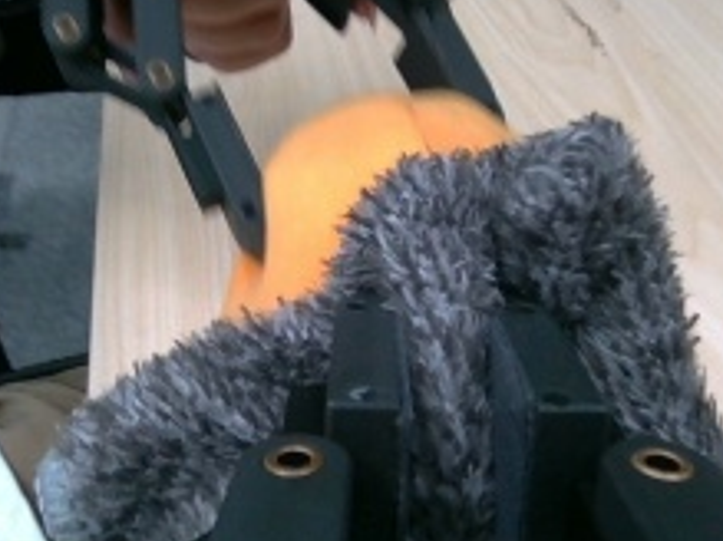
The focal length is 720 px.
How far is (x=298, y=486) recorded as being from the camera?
64 mm

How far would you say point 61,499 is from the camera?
0.288 ft

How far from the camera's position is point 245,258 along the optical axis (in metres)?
0.163

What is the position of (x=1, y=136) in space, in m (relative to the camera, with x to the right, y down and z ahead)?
(-0.804, -0.298, 1.606)

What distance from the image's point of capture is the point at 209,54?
228 mm

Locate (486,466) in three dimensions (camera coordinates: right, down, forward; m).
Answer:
(0.015, 0.024, 0.087)

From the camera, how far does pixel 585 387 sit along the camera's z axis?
0.076 metres

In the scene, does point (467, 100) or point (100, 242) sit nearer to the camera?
point (467, 100)

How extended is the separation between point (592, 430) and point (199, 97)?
120 millimetres

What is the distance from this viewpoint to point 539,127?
0.339 metres

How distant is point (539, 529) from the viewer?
76mm

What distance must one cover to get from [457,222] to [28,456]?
30.8 centimetres

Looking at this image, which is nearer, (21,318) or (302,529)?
(302,529)

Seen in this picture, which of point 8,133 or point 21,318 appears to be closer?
point 21,318

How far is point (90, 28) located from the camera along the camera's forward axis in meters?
0.163

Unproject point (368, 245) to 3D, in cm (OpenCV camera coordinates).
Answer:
(0.1, -0.4, 10.5)

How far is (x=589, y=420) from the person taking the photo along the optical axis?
0.239 feet

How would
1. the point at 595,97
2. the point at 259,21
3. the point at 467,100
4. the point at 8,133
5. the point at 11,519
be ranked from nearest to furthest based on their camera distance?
the point at 467,100, the point at 259,21, the point at 11,519, the point at 595,97, the point at 8,133

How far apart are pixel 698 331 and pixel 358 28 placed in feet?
0.854

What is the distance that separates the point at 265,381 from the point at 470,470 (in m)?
0.029

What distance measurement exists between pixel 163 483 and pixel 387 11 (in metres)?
0.140

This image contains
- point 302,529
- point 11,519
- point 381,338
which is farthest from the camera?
point 11,519

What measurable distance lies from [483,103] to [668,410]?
0.324 feet
